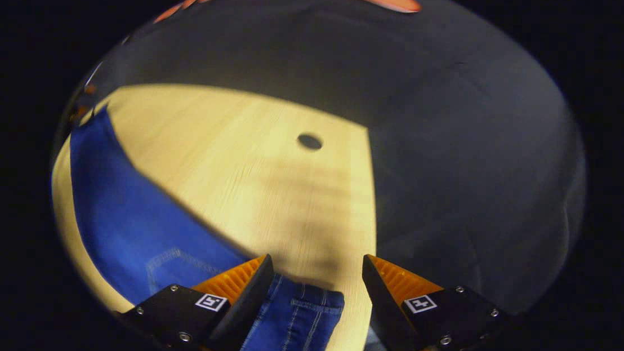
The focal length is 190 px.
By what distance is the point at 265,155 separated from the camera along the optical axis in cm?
30.9

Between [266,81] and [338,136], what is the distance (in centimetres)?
27.6

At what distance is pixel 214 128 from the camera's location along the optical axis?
1.046ft

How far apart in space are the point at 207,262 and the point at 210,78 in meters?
0.58

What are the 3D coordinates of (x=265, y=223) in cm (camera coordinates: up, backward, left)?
(-7.3, -23.0, 6.3)

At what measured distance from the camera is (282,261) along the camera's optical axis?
0.667 feet

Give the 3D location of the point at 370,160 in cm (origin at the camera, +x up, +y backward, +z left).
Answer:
(4.0, -40.4, -13.6)

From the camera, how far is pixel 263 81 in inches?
17.48

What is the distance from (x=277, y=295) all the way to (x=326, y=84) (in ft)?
1.72

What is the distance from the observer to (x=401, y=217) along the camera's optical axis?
334 millimetres

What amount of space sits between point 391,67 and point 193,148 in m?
0.50

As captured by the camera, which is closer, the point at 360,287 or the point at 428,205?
the point at 360,287

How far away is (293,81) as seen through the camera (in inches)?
17.30

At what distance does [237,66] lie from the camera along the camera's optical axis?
407mm

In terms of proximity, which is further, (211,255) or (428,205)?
(428,205)

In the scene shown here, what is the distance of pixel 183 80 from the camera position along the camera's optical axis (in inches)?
16.68

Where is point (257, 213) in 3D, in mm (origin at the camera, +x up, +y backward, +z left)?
(-58, -236, 76)

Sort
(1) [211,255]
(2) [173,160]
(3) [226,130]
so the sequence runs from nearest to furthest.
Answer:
(1) [211,255], (2) [173,160], (3) [226,130]

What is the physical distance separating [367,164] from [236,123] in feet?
1.01

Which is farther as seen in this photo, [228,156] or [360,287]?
[228,156]

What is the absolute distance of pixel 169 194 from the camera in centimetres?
20.4

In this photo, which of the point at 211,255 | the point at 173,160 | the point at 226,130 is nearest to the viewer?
the point at 211,255

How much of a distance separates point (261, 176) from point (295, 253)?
0.14 meters
